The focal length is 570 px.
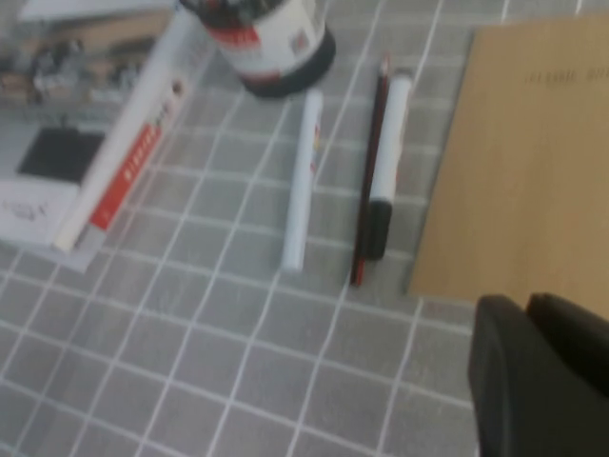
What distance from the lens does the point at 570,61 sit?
36.7 cm

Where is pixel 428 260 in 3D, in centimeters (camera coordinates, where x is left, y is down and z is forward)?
(-7.9, 1.5, 34.6)

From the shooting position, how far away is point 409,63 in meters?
0.431

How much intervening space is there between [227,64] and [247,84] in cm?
5.8

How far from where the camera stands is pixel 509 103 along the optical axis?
14.66 inches

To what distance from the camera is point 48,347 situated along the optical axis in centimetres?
43.6

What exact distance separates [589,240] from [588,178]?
0.127ft

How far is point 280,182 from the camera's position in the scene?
1.387 ft

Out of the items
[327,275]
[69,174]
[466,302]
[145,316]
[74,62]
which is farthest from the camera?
[74,62]

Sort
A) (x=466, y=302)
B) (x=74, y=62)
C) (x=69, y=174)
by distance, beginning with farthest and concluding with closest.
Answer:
(x=74, y=62) > (x=69, y=174) > (x=466, y=302)

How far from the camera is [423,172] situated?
1.247 ft

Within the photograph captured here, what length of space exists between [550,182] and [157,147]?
313 mm

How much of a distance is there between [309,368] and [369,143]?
0.531 ft

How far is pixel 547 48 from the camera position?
0.380m

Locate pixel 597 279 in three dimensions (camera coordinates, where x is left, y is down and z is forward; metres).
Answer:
(-0.154, 0.023, 0.298)

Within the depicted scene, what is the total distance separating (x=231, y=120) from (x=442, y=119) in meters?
0.172

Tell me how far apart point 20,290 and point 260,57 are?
0.890ft

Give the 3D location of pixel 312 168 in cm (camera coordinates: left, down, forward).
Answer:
(-1.1, -4.7, 40.9)

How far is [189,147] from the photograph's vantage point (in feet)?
1.565

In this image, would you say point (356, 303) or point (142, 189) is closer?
point (356, 303)

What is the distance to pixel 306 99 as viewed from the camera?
434mm

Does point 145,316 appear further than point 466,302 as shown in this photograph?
Yes

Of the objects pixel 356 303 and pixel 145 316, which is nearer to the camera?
pixel 356 303
